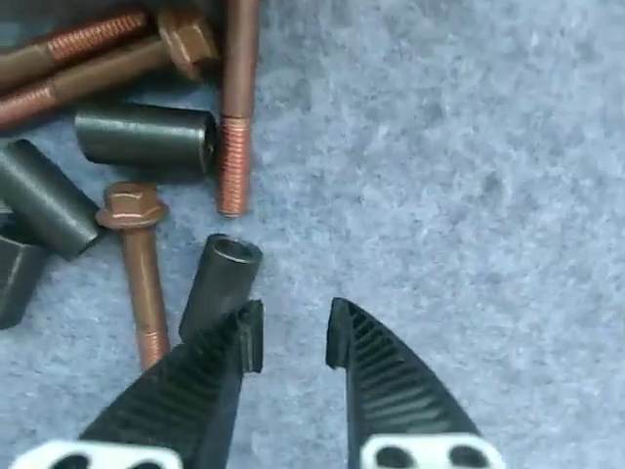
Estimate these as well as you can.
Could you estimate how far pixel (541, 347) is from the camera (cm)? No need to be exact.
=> Estimated at 15cm.
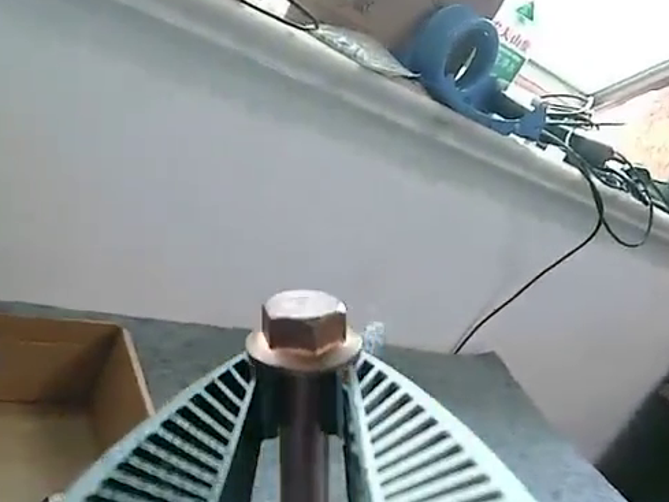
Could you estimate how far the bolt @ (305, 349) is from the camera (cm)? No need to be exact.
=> Estimated at 11cm.
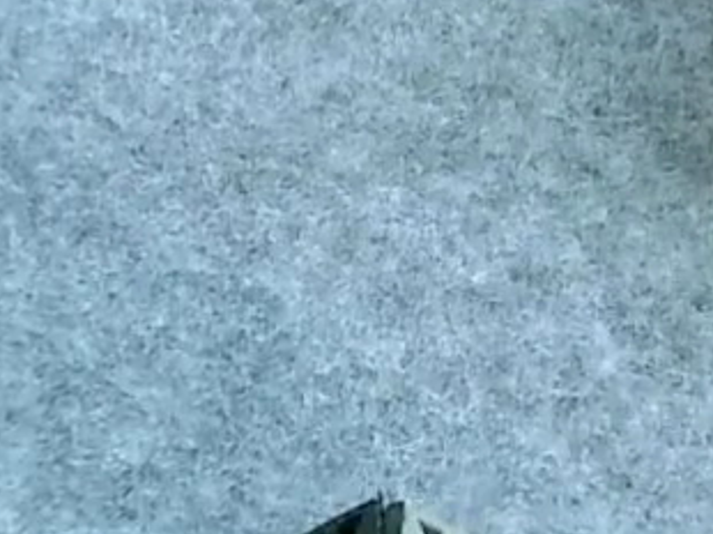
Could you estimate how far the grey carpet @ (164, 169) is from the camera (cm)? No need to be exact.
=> Estimated at 14cm.
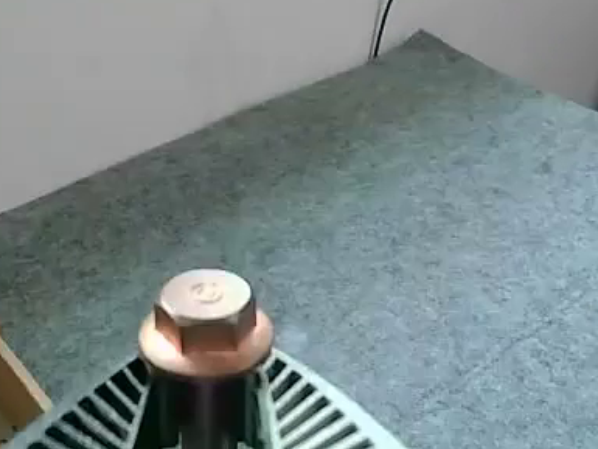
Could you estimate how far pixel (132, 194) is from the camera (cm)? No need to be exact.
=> Estimated at 49cm.
